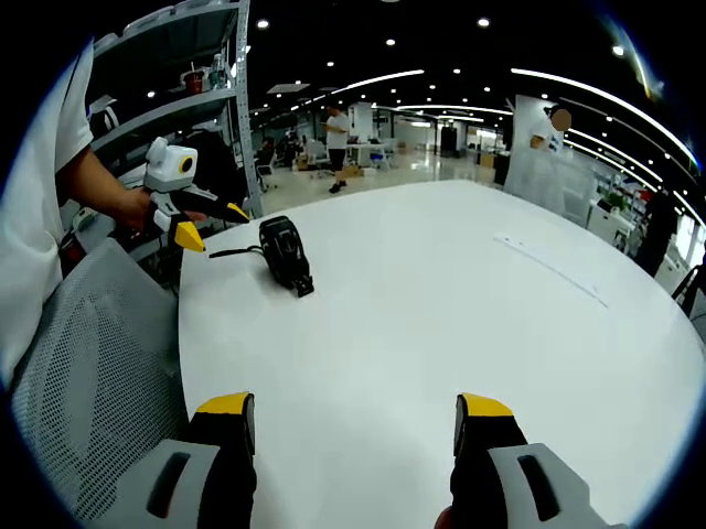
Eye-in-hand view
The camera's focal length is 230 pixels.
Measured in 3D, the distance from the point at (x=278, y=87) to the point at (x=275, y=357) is 6218mm.
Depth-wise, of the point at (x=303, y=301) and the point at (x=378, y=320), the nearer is the point at (x=378, y=320).
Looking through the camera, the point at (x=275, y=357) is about 213mm away.
